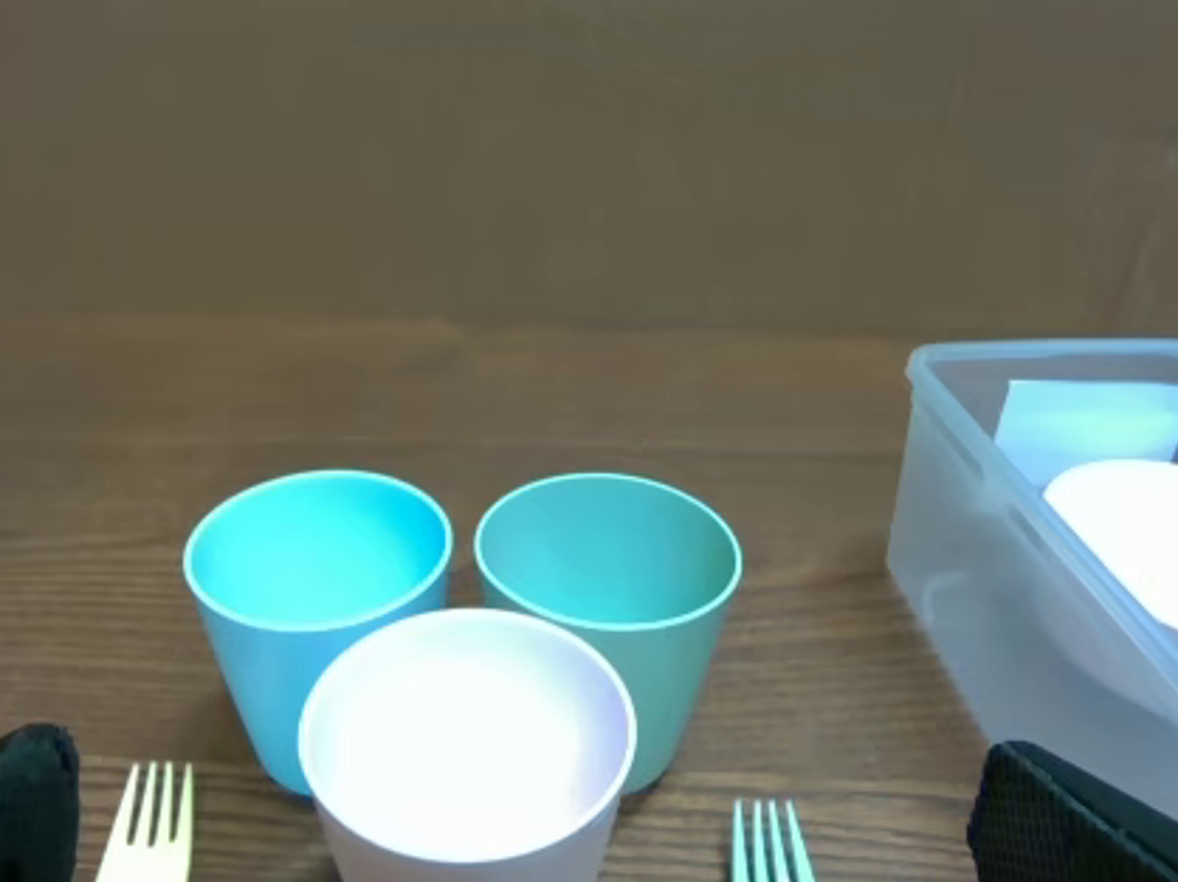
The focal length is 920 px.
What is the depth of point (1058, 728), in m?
0.277
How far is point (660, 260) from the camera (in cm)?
59.2
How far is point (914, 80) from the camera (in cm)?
53.2
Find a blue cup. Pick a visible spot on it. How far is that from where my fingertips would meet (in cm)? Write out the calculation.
Where the fingertips would meet: pixel (524, 771), depth ≈ 9.5 cm
Blue cup: pixel (319, 553), depth ≈ 30.2 cm
Forward = object depth − fingertip depth = 30.2 − 9.5 = 20.7 cm
Right of the fingertips ≈ -6.9 cm
Down from the fingertips ≈ 0.1 cm
Straight-line distance = √(forward² + right² + down²) = √(20.7² + (-6.9)² + 0.1²) = 21.8 cm
